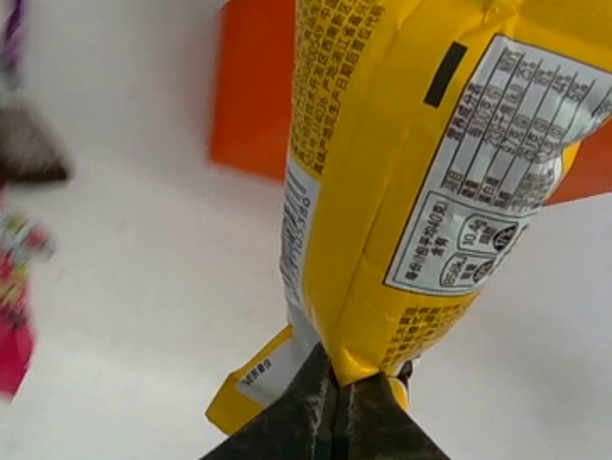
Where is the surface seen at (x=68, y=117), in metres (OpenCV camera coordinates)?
(-0.128, -0.060, 0.382)

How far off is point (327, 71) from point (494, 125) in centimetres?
2.9

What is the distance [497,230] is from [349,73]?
0.035 metres

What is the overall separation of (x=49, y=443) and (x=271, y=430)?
0.969 feet

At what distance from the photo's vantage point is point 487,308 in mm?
547

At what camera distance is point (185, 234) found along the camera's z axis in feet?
1.340

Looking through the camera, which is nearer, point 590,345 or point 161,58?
point 161,58

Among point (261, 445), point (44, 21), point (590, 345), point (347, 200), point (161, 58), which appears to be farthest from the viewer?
point (590, 345)

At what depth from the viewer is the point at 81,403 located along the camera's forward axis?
359mm

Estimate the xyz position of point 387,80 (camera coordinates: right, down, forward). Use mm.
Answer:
(13, -23, 102)

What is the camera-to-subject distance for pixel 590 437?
1.976 feet

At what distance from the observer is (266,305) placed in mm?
430

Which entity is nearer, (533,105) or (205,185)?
(533,105)

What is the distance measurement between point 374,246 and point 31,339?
255mm

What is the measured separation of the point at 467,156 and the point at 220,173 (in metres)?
0.336

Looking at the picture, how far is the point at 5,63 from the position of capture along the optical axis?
1.181ft

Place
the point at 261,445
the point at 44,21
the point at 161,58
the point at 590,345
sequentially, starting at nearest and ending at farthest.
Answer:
1. the point at 261,445
2. the point at 44,21
3. the point at 161,58
4. the point at 590,345

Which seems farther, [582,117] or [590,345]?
[590,345]

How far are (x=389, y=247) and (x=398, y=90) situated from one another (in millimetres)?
26

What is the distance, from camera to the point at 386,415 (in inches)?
3.88

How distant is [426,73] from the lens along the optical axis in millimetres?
99

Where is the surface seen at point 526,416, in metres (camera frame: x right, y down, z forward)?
(0.194, 0.164, 0.556)

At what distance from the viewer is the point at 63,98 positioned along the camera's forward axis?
1.254ft
